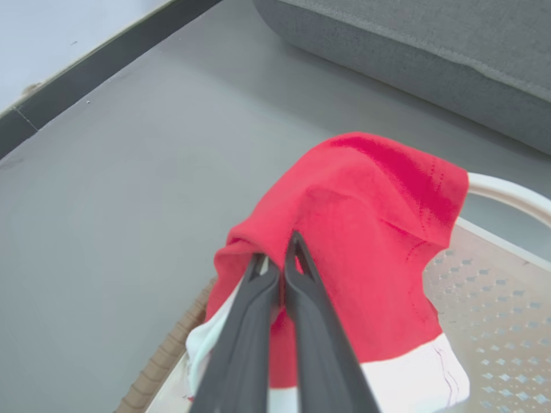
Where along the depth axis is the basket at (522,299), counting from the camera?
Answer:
7.2 in
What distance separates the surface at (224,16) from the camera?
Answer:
22.7 in
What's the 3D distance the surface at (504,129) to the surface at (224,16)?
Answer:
21.5 in
